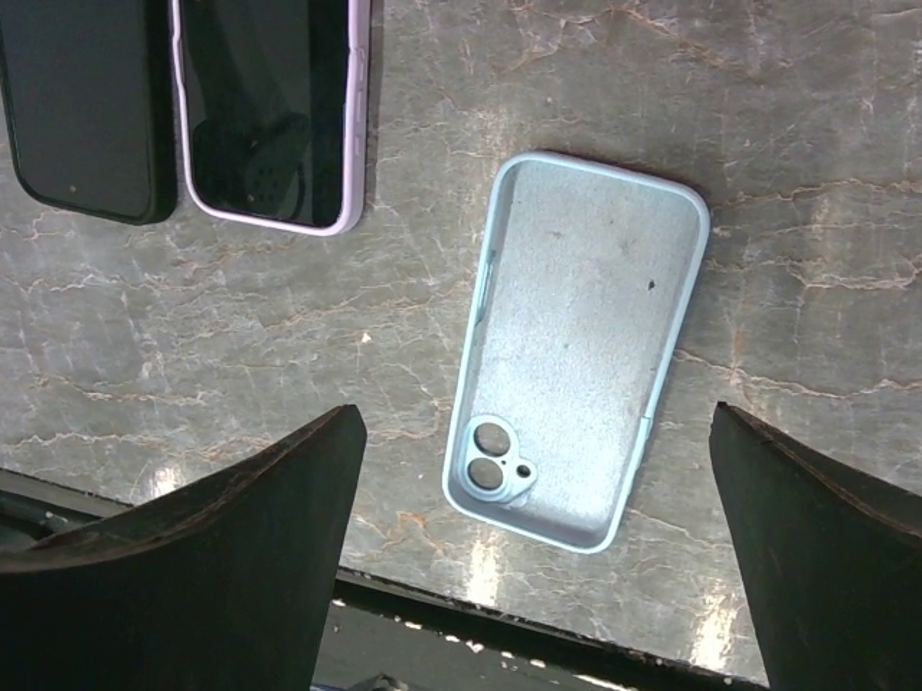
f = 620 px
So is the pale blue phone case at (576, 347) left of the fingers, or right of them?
Going by the photo, right.
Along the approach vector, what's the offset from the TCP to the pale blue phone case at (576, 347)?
Roughly 70 mm ahead of the tips.
